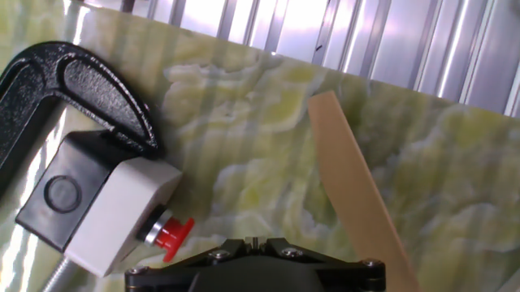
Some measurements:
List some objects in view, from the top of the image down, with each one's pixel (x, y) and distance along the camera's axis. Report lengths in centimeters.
1. black metal C-clamp: [42, 76], 28.5 cm
2. emergency stop button box: [83, 162], 23.2 cm
3. brown cardboard strip: [350, 188], 24.8 cm

